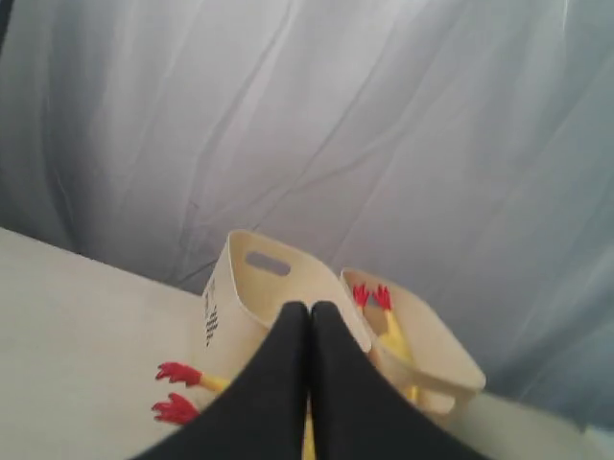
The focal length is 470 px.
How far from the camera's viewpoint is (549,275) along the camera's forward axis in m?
1.007

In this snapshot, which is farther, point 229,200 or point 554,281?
point 554,281

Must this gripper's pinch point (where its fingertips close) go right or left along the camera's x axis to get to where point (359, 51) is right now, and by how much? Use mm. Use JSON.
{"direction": "right", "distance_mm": 86}

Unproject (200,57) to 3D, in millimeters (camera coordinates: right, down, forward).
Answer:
(-168, -242, 762)

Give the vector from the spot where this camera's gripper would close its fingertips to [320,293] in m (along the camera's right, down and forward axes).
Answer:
(0.021, 0.096, 0.589)

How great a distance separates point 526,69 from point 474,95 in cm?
9.8

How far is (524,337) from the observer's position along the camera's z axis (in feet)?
3.476

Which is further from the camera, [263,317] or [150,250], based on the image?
[150,250]

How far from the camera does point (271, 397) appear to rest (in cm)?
7.5

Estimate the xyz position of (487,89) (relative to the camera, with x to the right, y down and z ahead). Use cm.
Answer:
(32.0, -20.9, 83.6)

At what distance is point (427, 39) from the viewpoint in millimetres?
784

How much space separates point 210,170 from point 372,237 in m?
0.333

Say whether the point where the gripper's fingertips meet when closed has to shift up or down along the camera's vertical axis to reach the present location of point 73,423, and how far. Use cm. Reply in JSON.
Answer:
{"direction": "down", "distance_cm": 16.9}

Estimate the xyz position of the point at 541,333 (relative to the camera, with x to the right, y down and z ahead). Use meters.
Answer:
(0.526, 0.280, 1.063)

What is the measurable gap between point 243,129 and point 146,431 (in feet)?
1.612

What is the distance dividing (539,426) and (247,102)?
0.845 meters

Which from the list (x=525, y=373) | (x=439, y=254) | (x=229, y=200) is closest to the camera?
(x=229, y=200)

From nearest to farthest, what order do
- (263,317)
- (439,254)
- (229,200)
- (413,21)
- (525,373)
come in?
(263,317)
(413,21)
(229,200)
(439,254)
(525,373)

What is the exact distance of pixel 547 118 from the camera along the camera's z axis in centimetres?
87.4

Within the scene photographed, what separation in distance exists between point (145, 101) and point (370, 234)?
1.545 feet

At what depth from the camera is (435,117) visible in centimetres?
84.0

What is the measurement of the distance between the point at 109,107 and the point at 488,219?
28.72 inches

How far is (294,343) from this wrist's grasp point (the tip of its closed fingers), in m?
0.028

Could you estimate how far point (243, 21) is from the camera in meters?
0.744

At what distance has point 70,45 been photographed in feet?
2.550

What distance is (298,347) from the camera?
92 mm

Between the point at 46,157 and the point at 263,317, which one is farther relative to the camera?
the point at 46,157
